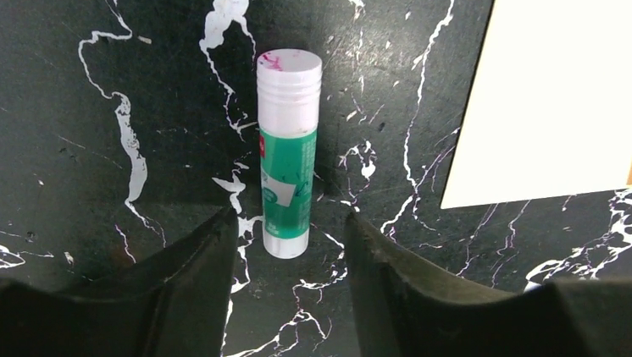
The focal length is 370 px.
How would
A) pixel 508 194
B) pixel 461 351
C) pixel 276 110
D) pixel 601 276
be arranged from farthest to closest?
1. pixel 601 276
2. pixel 508 194
3. pixel 276 110
4. pixel 461 351

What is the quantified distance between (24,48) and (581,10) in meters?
0.178

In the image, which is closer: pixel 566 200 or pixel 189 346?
pixel 189 346

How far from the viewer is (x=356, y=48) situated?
12.1 cm

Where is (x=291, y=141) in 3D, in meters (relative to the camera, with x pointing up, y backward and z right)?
(0.012, -0.117, -0.008)

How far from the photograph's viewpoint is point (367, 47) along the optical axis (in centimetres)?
12.2

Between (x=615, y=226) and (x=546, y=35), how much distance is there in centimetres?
14.1

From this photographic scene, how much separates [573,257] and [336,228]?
0.153 meters

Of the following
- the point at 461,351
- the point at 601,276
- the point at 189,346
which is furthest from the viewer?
the point at 601,276

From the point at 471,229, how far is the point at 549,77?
83mm

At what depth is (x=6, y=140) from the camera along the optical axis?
4.73 inches

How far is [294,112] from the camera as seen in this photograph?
11.1 centimetres

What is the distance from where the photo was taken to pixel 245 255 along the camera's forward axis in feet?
0.583

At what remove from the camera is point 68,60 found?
108 millimetres

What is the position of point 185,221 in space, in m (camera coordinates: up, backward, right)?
(-0.019, -0.157, -0.057)

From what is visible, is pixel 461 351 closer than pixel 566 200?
Yes

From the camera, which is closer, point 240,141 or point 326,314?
point 240,141

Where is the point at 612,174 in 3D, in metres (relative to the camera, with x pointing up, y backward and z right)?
(0.002, -0.180, 0.140)

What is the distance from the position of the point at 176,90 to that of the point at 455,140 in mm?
110

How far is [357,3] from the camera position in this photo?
4.42 inches

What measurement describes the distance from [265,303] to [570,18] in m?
0.186

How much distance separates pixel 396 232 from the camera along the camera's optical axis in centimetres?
18.4

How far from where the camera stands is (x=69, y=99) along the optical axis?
115 millimetres
